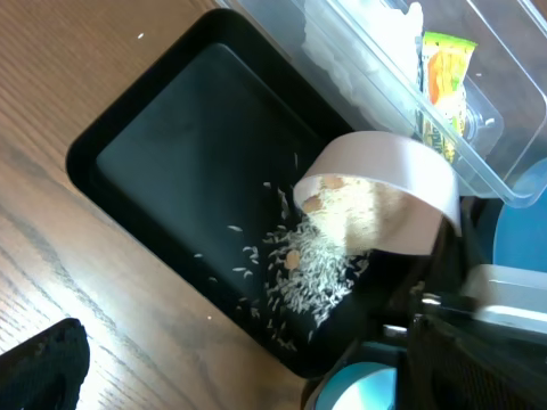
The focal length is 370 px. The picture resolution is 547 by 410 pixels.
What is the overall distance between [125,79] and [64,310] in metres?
0.20

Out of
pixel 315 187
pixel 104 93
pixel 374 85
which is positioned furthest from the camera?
pixel 374 85

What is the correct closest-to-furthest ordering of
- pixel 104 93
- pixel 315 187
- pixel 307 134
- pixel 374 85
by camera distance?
1. pixel 315 187
2. pixel 104 93
3. pixel 374 85
4. pixel 307 134

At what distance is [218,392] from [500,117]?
0.38 meters

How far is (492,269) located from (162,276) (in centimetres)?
23.7

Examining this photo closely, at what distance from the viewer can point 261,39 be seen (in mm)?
305

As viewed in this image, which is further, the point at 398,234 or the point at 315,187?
the point at 398,234

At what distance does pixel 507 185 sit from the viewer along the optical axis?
0.32 m

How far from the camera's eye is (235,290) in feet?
1.07

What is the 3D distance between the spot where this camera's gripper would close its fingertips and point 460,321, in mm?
117

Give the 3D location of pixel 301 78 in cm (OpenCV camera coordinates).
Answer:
(2.3, -10.7, 31.3)

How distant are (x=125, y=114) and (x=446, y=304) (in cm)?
26.0

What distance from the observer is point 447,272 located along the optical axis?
22.8 cm

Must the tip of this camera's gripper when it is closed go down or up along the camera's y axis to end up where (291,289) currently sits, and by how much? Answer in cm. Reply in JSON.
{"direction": "down", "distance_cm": 4.3}

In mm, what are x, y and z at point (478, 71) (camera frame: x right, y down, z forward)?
(196, -129, 369)

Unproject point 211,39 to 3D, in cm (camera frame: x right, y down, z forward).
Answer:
(-5.5, -14.6, 32.1)

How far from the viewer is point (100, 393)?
0.29 meters

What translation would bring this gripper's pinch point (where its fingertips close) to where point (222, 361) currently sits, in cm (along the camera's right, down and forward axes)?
(-3.7, 10.4, 22.7)

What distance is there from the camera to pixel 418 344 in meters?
0.09

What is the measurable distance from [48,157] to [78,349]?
0.810 ft

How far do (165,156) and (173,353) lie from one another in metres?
0.17

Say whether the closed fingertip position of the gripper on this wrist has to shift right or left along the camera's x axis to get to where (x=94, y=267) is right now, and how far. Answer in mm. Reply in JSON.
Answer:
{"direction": "left", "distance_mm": 139}

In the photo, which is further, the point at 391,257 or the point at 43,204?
the point at 391,257

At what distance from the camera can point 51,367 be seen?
0.08m

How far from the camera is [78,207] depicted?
28.9 cm

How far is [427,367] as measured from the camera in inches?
3.45
